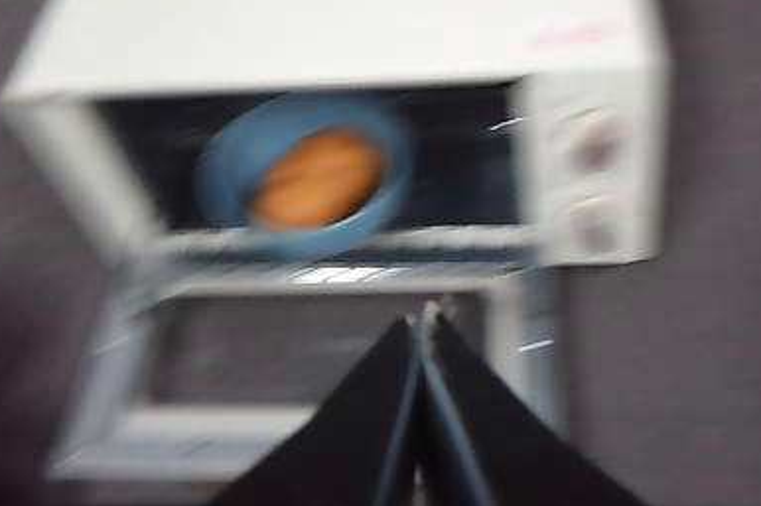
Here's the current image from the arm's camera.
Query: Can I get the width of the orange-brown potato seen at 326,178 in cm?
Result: 7.8cm.
